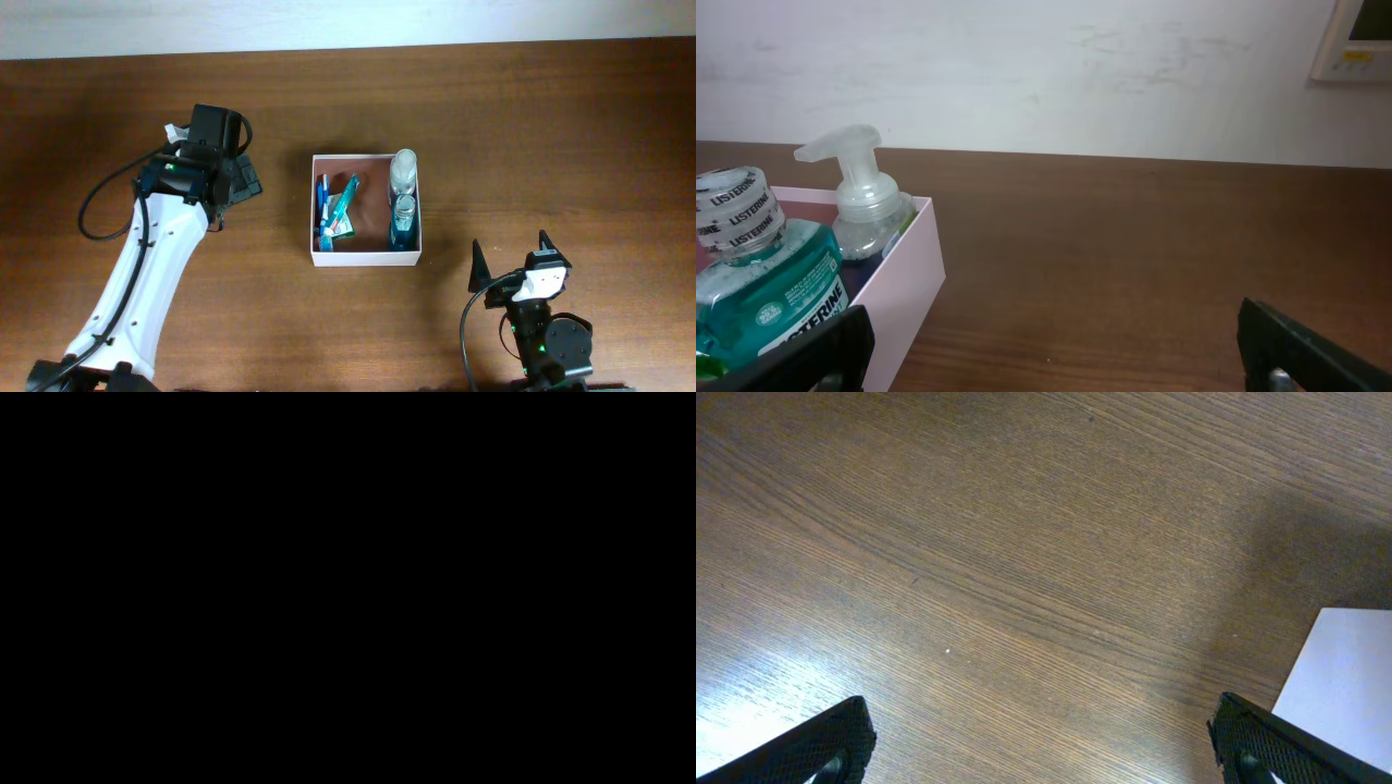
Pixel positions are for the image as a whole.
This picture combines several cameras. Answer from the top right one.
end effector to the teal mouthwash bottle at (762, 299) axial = 6cm
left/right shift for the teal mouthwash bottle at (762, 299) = 13cm to the left
